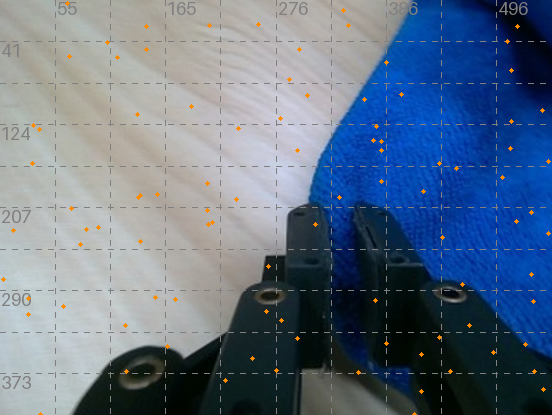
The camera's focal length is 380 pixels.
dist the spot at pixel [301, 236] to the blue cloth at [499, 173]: 87mm
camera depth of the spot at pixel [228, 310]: 108mm
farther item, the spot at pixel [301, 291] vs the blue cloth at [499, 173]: the blue cloth at [499, 173]
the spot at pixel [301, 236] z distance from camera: 83mm
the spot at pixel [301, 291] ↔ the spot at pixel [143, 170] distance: 81mm
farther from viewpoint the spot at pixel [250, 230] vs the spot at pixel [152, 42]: the spot at pixel [152, 42]
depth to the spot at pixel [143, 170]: 130mm
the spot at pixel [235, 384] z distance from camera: 49mm
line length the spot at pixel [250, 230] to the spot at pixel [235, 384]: 72mm
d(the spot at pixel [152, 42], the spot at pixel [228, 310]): 116mm
